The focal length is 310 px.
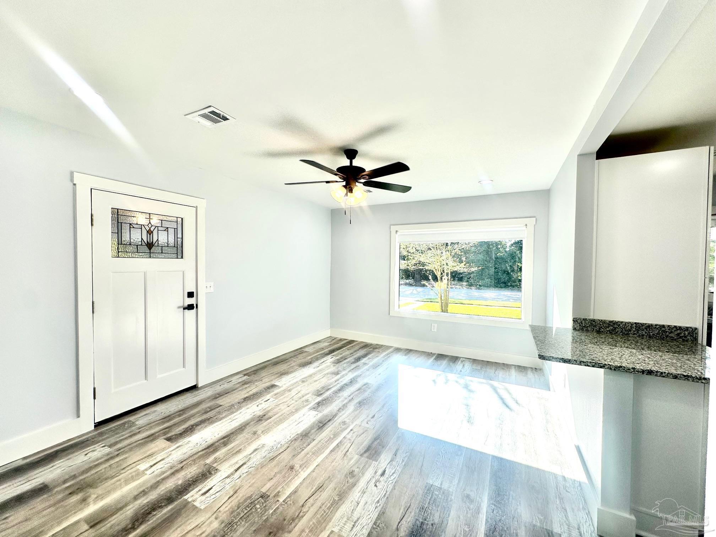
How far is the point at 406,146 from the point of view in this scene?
269 cm

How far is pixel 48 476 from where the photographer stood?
2.03m

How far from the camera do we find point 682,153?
6.07 feet

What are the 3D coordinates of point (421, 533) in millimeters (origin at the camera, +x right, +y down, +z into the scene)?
(334, 1403, 1637)

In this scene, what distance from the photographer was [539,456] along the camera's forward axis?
229 centimetres

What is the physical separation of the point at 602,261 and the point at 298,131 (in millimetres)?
2380

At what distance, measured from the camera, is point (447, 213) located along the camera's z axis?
475 cm

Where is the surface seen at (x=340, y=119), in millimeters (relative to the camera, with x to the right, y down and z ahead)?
(-125, -1058, 2189)

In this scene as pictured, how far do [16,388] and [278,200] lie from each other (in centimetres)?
320

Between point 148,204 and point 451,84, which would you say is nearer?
point 451,84

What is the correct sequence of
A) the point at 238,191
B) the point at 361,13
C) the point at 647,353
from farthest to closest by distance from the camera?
1. the point at 238,191
2. the point at 647,353
3. the point at 361,13

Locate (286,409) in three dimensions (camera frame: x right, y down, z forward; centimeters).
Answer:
(-69, 135, 295)

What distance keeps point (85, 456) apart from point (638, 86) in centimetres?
406

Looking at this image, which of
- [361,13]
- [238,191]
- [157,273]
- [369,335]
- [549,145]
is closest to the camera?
[361,13]

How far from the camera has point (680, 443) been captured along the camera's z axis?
1523mm

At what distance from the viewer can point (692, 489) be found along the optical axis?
1513 millimetres

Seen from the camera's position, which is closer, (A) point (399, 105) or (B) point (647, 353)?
(B) point (647, 353)

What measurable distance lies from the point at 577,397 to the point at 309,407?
7.37ft

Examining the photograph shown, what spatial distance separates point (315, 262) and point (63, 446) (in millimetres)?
3664

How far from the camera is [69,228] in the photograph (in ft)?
8.05

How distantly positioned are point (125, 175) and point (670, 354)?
412cm

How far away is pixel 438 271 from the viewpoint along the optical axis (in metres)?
4.96

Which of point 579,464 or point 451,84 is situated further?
point 579,464
